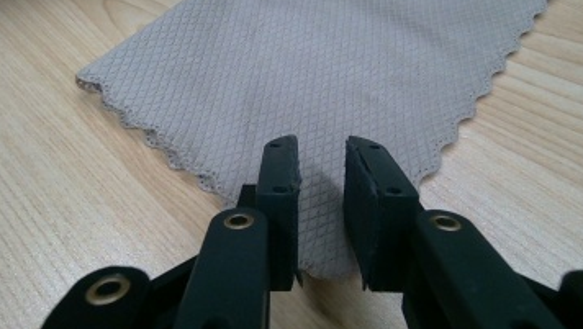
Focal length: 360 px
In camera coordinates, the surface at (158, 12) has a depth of 16.4 cm.
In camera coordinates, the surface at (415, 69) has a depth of 13.8 cm.
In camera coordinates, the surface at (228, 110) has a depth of 13.2 cm.
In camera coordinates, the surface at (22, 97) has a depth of 14.1 cm.
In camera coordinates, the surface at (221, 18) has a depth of 15.7 cm.
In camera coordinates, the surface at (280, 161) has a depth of 8.4 cm.
